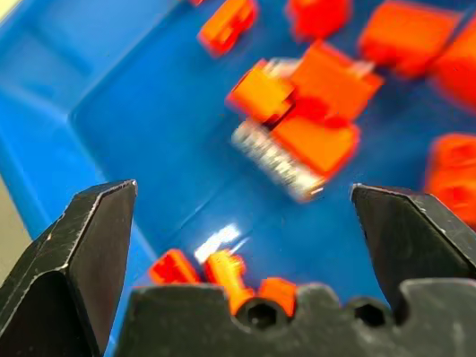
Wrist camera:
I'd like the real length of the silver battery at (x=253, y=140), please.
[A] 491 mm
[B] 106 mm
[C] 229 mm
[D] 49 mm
D

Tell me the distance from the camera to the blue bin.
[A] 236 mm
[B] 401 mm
A

